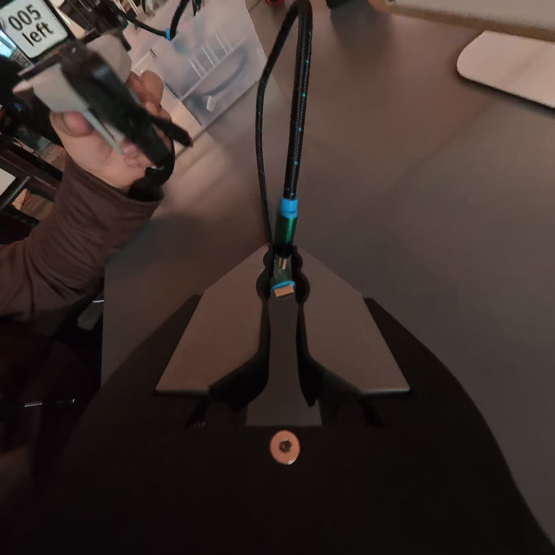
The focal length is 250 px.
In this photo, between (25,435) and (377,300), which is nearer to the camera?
(377,300)

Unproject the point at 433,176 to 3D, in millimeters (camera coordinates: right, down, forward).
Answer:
(118, -76, 187)

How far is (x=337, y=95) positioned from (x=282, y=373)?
294 millimetres

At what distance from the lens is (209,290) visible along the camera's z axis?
9.9cm

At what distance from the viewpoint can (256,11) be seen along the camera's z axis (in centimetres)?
48.9

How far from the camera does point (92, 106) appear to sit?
14.1cm

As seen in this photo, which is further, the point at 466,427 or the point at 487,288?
the point at 487,288

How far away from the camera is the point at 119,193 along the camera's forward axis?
31.1cm

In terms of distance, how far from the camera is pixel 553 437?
0.113 m

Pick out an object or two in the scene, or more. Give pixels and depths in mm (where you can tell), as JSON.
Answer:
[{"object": "clear plastic bin", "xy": [210, 67]}, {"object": "green hdmi plug", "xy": [284, 274], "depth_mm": 161}]

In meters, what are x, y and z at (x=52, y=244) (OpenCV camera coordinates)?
(-0.309, -0.046, 0.358)

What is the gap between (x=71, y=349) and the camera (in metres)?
0.435

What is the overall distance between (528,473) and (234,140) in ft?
1.317

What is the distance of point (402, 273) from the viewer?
172mm

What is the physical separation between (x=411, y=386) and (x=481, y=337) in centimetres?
10.8

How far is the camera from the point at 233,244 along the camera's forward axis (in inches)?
10.51

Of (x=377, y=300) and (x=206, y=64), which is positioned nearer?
(x=377, y=300)

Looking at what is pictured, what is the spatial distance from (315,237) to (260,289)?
13.1cm
